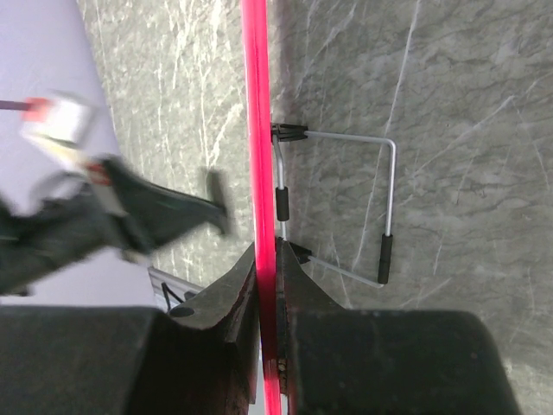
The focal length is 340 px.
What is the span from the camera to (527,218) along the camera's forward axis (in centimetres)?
24.4

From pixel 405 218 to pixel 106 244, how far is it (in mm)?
272

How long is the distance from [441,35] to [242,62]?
23.3 cm

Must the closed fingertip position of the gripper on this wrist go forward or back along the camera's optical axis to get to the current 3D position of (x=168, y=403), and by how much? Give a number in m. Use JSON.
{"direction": "back", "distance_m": 0.112}

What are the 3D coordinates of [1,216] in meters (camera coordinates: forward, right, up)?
(0.247, -0.208, -0.008)

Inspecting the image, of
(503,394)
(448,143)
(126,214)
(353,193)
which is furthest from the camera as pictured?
(353,193)

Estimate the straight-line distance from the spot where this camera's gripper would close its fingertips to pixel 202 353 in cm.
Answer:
10.2

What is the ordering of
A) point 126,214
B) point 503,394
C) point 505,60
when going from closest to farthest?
point 503,394, point 505,60, point 126,214

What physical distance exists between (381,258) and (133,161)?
596mm

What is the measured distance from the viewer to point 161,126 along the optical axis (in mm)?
596

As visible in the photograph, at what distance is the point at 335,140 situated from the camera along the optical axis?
0.343 meters

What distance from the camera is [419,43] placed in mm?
261

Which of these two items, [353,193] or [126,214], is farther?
[353,193]

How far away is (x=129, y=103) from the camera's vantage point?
2.173 feet

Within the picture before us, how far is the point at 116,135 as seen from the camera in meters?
0.759

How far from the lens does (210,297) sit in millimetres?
84

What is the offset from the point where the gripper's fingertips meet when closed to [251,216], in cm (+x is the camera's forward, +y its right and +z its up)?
(33.2, -3.9, 0.3)

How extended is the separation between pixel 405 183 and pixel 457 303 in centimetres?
11.7

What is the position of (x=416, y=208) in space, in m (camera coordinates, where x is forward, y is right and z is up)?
(0.303, 0.119, -0.003)

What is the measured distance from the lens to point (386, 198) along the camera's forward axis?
0.321 m

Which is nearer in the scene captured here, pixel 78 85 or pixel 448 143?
pixel 448 143

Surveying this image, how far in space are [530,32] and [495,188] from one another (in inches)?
4.14

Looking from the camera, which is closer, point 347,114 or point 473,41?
point 473,41

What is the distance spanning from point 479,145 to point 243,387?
252 mm

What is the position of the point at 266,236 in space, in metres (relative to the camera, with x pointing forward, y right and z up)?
(0.100, -0.005, -0.009)

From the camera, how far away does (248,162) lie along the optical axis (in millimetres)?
453

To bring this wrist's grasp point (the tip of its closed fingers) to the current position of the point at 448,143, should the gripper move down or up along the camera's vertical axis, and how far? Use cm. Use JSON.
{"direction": "up", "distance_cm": 6.8}
